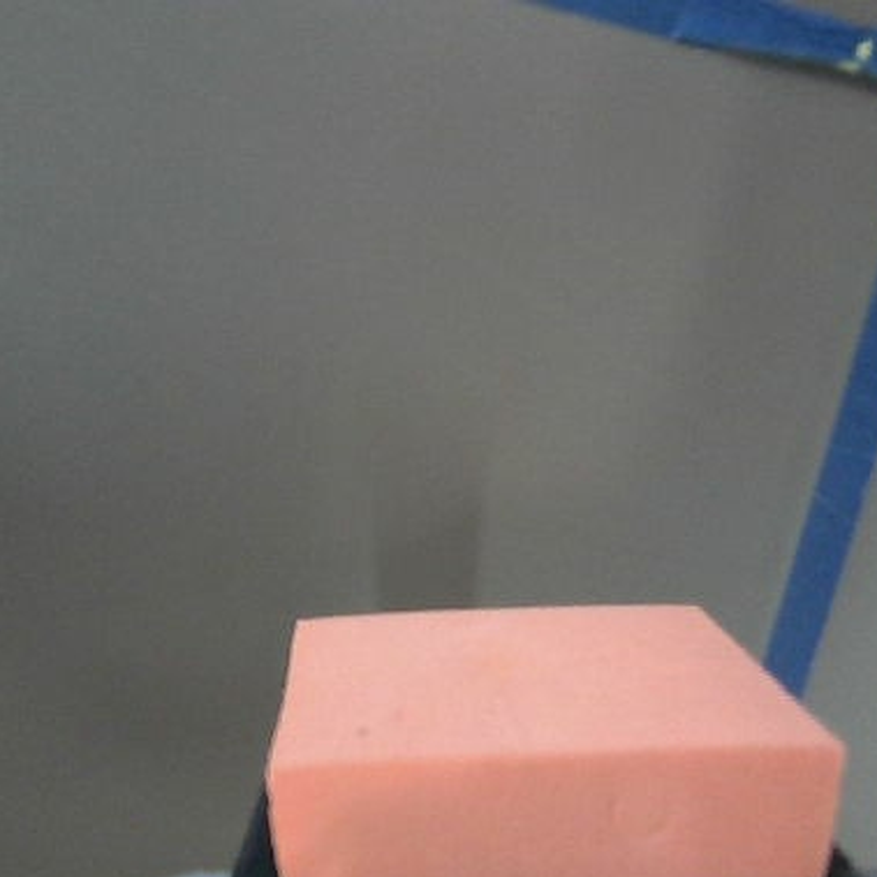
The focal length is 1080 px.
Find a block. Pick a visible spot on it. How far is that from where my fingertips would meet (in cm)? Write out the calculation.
Where the fingertips would meet: at (522, 814), depth ~ 15.9 cm
Block: at (551, 820), depth ~ 11.3 cm
Forward = object depth - fingertip depth = 11.3 - 15.9 = -4.6 cm
Right of the fingertips ~ 0.0 cm
Down from the fingertips ~ -1.1 cm
Distance = sqrt(forward**2 + right**2 + down**2) = sqrt((-4.6)**2 + 0.0**2 + (-1.1)**2) = 4.7 cm
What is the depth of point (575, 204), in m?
0.182
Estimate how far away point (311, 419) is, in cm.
18.7
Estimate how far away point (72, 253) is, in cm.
17.6
